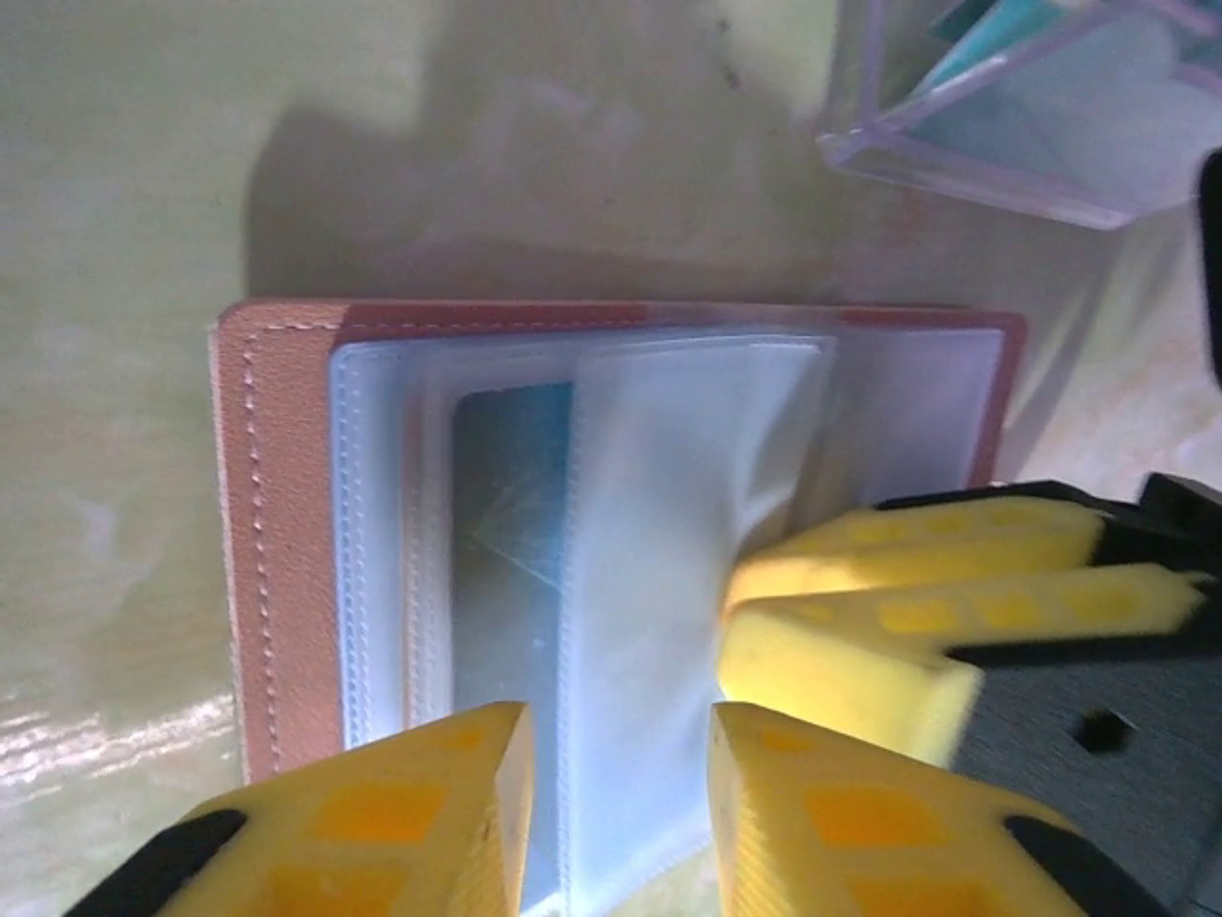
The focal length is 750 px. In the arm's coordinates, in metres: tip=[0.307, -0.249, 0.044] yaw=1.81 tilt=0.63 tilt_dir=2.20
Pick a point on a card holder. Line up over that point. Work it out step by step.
Card holder: pixel (631, 459)
Going straight down, the gripper lands at: (549, 630)
Offset right in the image ≈ 0.013 m
Offset up in the image ≈ 0.025 m
Image right, in the arm's axes = (cos(yaw), sin(yaw)) = (cos(1.81), sin(1.81)) = (-0.237, 0.972)
Image up, in the arm's axes = (-sin(yaw), cos(yaw)) = (-0.972, -0.237)
Move = offset right × image right + offset up × image up = 0.013 × (-0.237, 0.972) + 0.025 × (-0.972, -0.237) = (-0.027, 0.007) m
Goal = tip + move = (0.307, -0.249) + (-0.027, 0.007) = (0.280, -0.242) m
Length of the move = √((-0.027)² + 0.007²) = 0.028 m
Lined up before moving (within 0.02 m)? 0.028 ≥ 0.02, so no
